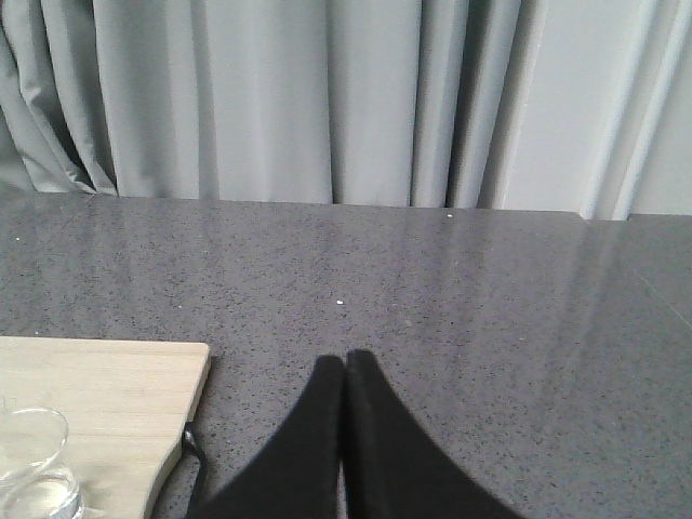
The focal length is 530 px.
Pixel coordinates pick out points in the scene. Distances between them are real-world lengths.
> Point (79,436) is how far from point (229,391)?
10.6 centimetres
> Seen from the camera, which is farther off, point (229,391) or point (621,316)?
point (621,316)
> Tell me how far into the scene point (207,134) sits, measured from the camera.
71.7 centimetres
> What's the depth to point (591,32)?
63.9 centimetres
> Estimate the distance that separates point (328,444) and point (591,32).
69.4 centimetres
